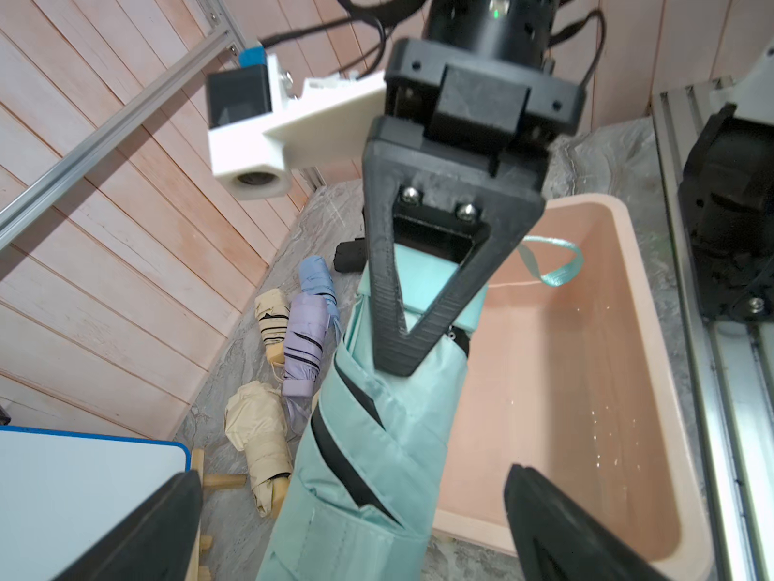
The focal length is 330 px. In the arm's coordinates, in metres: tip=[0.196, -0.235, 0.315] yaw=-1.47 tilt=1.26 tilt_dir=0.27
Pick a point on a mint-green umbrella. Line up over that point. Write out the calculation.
Mint-green umbrella: pixel (380, 453)
Where the gripper would land: (406, 513)
Offset right in the image ~ -0.003 m
Offset up in the image ~ 0.015 m
Image right, in the arm's axes = (cos(yaw), sin(yaw)) = (cos(-1.47), sin(-1.47)) = (0.101, -0.995)
Image up, in the arm's axes = (-sin(yaw), cos(yaw)) = (0.995, 0.101)
Move = offset right * image right + offset up * image up = -0.003 * (0.101, -0.995) + 0.015 * (0.995, 0.101) = (0.015, 0.005) m
New position = tip + move = (0.196, -0.235) + (0.015, 0.005) = (0.211, -0.230) m
Distance to move = sqrt(0.015**2 + 0.005**2) = 0.016 m
Lined up before moving (within 0.02 m)? 0.016 < 0.02, so yes
